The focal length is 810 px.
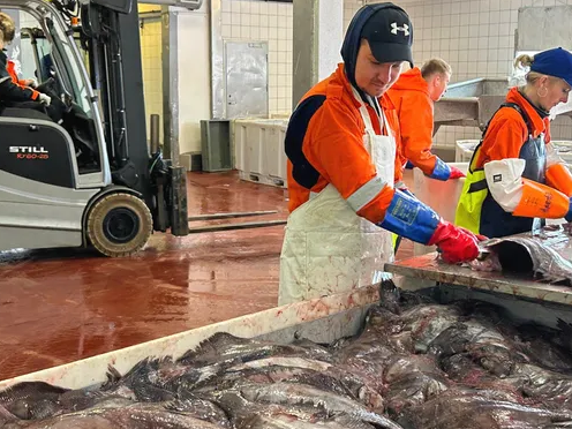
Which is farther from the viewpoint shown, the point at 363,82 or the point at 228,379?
the point at 363,82

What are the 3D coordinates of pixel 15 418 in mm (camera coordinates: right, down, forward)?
(-723, 544, 2152)

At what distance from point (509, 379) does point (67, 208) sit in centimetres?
550

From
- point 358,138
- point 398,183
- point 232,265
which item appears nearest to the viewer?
point 358,138

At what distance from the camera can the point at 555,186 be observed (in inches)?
172

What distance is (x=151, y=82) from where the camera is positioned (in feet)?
48.5

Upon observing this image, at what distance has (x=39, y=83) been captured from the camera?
788 centimetres

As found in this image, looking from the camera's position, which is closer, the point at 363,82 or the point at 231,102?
the point at 363,82

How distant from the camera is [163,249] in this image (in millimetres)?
7957

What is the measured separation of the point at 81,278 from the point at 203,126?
7491mm

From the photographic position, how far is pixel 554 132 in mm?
12786

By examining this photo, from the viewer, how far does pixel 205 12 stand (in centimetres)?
1390

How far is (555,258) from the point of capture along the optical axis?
2.89 m

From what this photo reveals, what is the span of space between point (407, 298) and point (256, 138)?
373 inches

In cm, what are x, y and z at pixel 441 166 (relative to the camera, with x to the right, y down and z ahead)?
(101, -31, 525)

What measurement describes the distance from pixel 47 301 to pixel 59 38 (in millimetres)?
2349

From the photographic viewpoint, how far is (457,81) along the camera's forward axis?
1418cm

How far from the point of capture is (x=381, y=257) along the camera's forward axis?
353 cm

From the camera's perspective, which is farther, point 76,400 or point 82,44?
point 82,44

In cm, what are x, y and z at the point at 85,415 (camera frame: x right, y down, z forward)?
(-52, 52, 210)

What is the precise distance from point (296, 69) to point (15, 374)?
10.2 feet

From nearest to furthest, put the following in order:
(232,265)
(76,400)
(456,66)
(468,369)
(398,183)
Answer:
1. (76,400)
2. (468,369)
3. (398,183)
4. (232,265)
5. (456,66)

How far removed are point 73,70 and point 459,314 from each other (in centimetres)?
519
